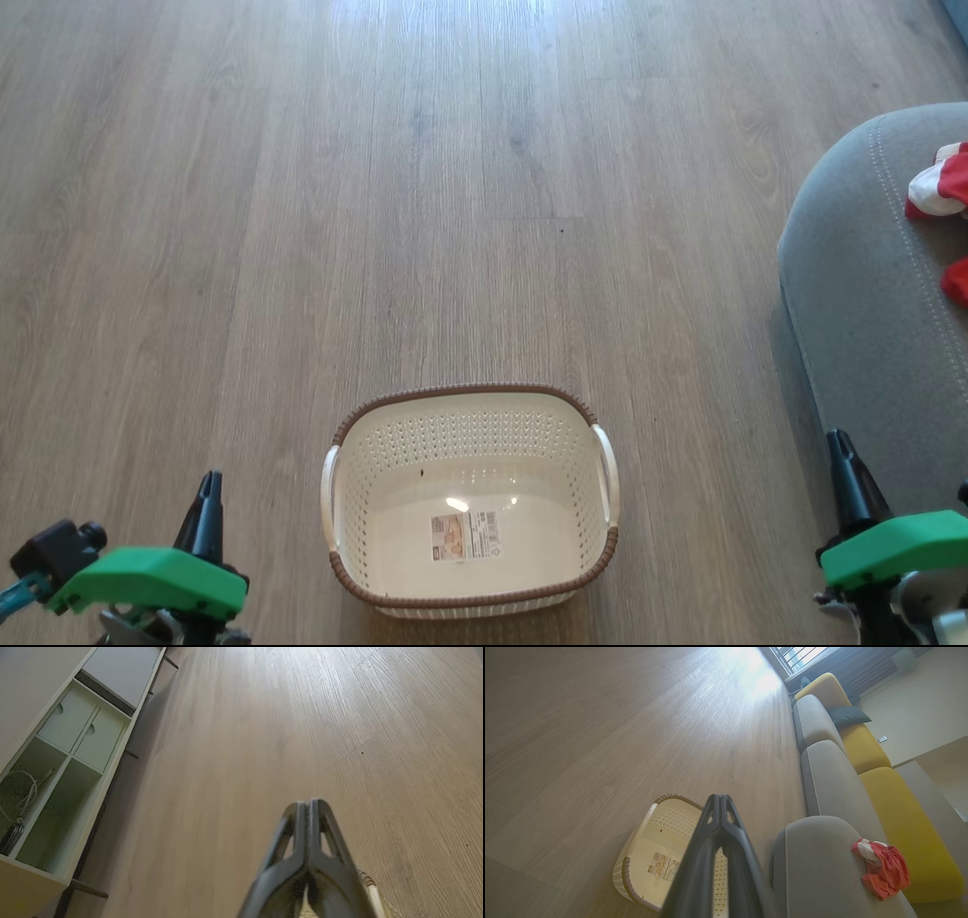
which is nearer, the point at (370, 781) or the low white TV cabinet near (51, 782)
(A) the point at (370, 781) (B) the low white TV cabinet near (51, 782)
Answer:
A
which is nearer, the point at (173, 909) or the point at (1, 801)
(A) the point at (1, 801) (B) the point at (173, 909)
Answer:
B
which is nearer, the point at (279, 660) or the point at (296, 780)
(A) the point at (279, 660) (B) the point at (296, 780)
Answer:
B
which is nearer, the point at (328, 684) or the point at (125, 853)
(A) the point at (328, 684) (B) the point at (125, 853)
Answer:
A
